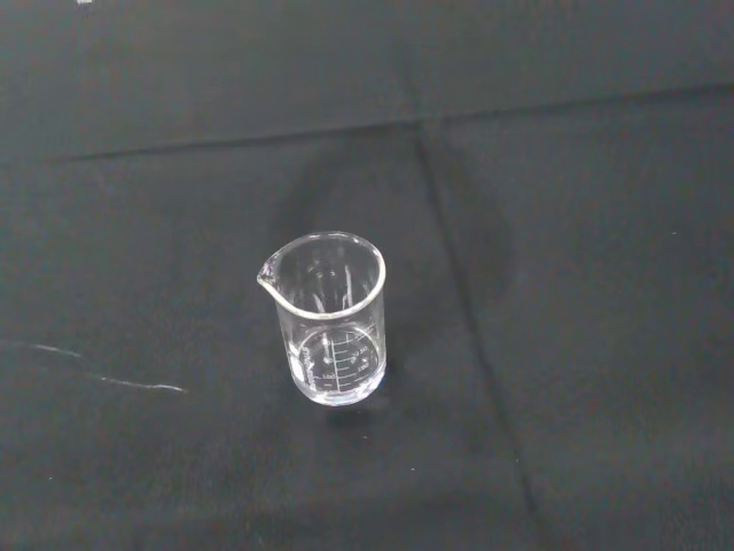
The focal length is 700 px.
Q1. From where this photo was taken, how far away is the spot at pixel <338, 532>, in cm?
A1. 40.2 centimetres.

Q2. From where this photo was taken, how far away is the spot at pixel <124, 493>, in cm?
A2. 42.4 centimetres.

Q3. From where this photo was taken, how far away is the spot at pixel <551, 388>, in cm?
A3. 45.9 centimetres.

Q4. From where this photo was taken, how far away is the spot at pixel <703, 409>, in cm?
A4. 44.5 centimetres.

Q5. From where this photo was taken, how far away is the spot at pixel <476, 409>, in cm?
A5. 45.1 centimetres.

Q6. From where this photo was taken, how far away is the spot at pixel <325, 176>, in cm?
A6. 61.0 centimetres.

